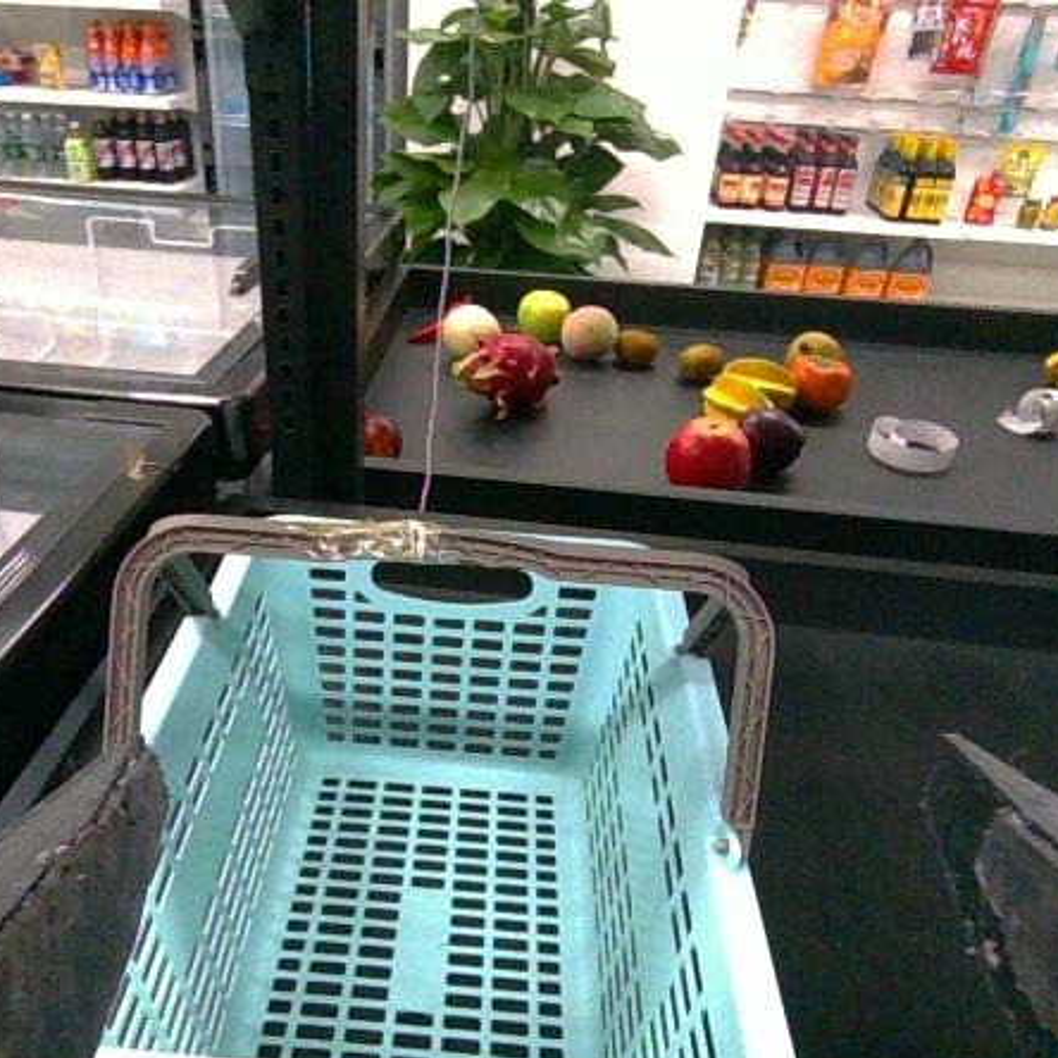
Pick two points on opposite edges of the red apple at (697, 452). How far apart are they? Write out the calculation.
Physical size ≈ 9.6 cm
Edges: (666, 452), (751, 452)
Apparent size = 751 - 666 = 85 px
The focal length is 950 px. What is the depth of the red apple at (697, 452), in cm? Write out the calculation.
Depth = focal length * physical size / apparent size = 950 * 9.6 / 85 = 107.3 cm
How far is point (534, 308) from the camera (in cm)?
147.6
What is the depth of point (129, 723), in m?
0.421
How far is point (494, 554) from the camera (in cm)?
40.6
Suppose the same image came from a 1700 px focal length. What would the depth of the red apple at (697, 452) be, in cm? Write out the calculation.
Depth = focal length * physical size / apparent size = 1700 * 9.6 / 85 = 192.0 cm
